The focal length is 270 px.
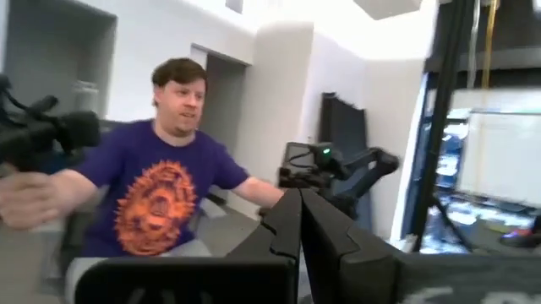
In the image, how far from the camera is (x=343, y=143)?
3125 millimetres

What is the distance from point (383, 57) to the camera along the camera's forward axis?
333.4cm

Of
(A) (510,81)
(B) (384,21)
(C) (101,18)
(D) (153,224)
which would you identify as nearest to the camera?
(D) (153,224)

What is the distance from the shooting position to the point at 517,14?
2.89 metres

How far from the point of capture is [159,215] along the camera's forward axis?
778 millimetres

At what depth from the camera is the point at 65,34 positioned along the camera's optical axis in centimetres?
241.3

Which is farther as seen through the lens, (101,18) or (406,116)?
(406,116)

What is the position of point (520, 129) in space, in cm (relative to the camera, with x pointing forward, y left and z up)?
(275.0, -248.0, 22.7)

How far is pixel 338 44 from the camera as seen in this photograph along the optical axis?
3.06 m

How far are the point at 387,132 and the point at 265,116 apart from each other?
1487 mm

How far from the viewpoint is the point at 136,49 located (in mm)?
2517

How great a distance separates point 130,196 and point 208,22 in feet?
8.80

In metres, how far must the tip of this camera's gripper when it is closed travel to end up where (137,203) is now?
0.76

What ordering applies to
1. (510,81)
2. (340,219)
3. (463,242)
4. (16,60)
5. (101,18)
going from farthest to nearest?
(510,81)
(101,18)
(16,60)
(463,242)
(340,219)

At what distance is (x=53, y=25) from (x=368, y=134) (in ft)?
11.14

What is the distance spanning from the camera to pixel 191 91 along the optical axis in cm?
76.5

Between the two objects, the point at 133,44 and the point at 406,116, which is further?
the point at 406,116

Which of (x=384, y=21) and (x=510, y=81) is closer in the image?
(x=510, y=81)

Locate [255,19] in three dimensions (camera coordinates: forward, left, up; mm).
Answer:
(3312, 238, 1615)

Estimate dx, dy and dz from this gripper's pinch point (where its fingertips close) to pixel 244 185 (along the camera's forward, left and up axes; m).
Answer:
(0.797, 0.111, -0.091)

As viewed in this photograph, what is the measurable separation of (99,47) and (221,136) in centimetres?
163.3

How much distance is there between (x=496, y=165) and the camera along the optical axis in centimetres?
284.0

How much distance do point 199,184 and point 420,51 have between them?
125.12 inches

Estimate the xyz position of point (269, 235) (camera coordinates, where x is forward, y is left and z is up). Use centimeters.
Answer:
(6.7, 0.1, -2.0)

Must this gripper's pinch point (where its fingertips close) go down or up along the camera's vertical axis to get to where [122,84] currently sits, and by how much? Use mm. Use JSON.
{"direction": "up", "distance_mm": 641}

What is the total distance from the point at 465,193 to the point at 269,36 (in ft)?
9.32

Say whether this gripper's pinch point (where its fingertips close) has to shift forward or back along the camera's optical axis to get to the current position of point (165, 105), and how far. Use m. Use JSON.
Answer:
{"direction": "forward", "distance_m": 0.653}
